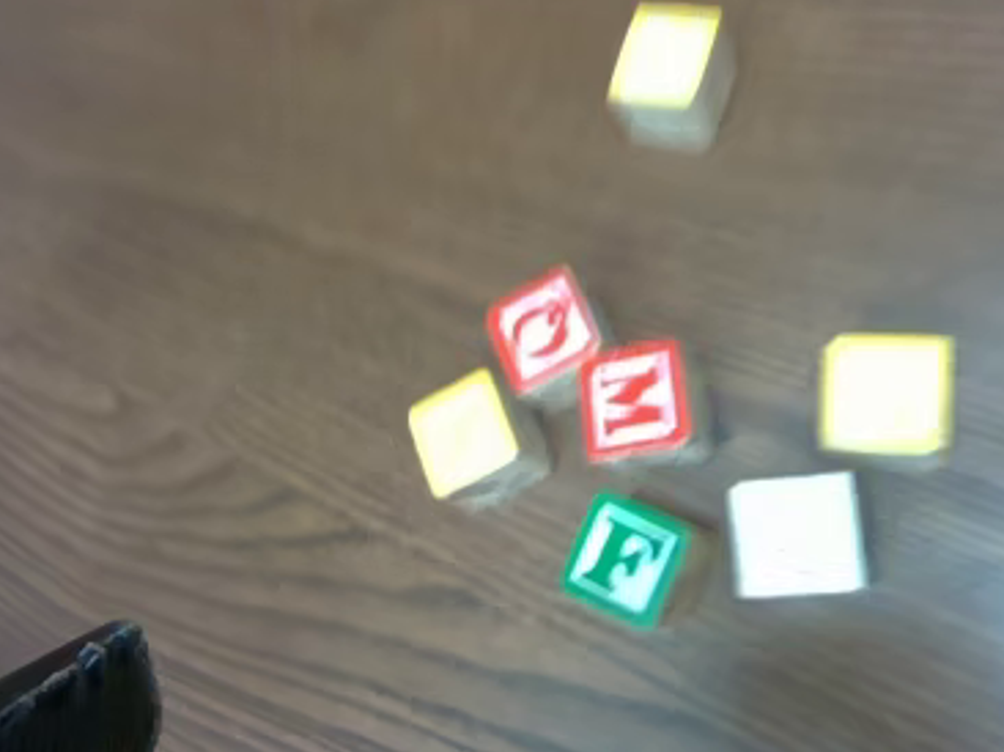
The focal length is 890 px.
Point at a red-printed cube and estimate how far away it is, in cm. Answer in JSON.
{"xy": [547, 327], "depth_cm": 27.1}
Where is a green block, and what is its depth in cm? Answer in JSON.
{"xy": [632, 544], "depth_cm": 24.2}
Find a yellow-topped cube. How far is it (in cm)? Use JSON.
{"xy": [890, 369], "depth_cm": 23.2}
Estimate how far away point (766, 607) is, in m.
0.255
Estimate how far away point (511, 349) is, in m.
0.273
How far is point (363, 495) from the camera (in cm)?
31.1
